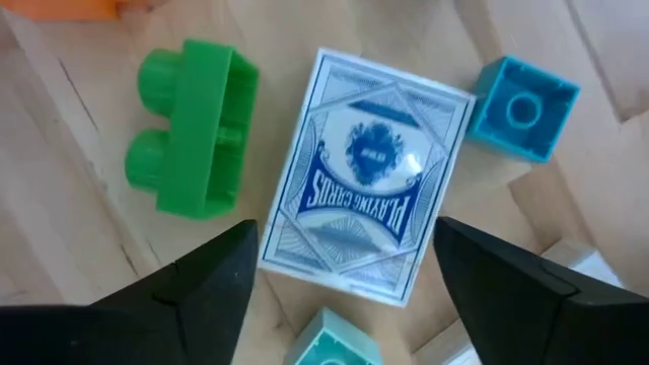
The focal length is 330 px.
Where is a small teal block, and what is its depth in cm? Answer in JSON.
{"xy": [525, 110], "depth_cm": 12.6}
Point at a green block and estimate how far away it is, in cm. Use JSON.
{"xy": [193, 128], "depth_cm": 11.6}
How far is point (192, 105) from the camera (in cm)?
11.6
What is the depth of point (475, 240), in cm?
8.6
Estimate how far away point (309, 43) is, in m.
0.145
